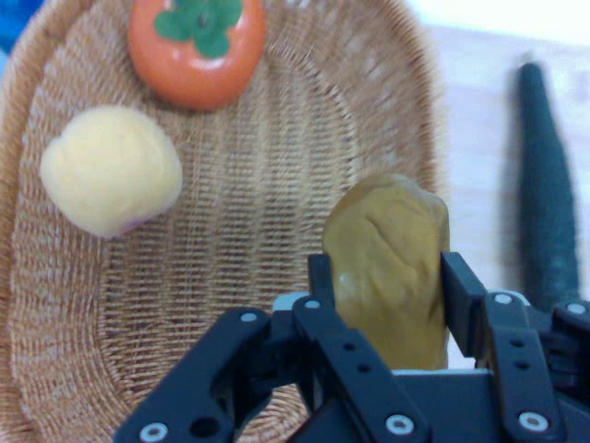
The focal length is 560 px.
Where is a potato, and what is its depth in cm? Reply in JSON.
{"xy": [393, 268], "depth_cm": 18.4}
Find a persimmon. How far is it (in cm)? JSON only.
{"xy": [196, 46], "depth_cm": 33.6}
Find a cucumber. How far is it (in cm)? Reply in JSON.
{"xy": [546, 185], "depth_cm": 35.0}
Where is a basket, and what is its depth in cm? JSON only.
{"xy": [230, 185], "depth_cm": 37.9}
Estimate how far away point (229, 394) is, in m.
0.124
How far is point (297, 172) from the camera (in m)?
0.378
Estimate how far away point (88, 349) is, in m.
0.357
